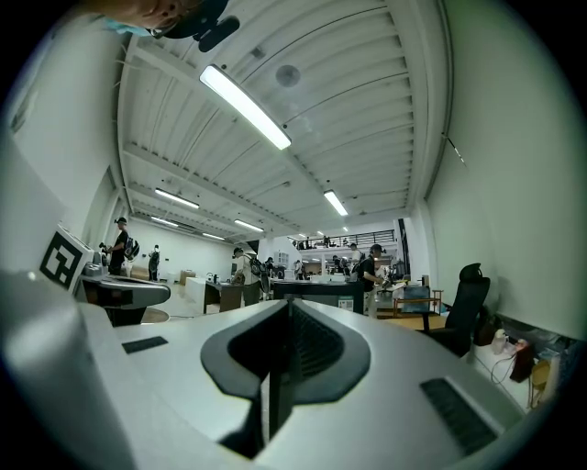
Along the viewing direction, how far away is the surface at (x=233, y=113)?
approximately 53.2 in
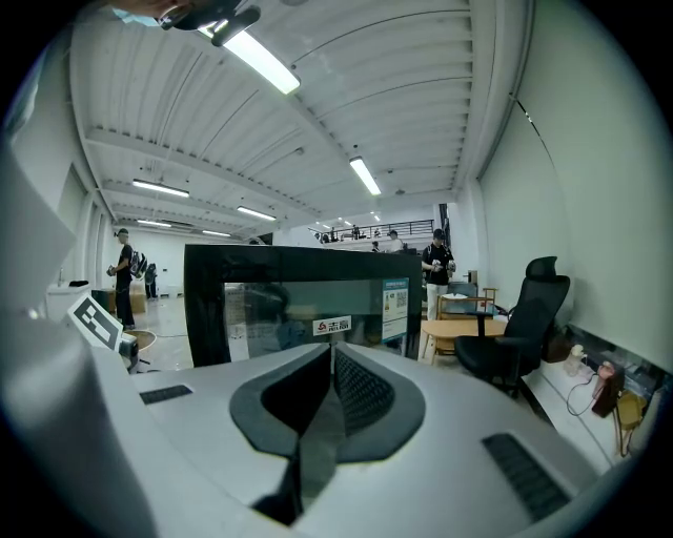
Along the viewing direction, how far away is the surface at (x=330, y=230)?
approximately 191.0 in
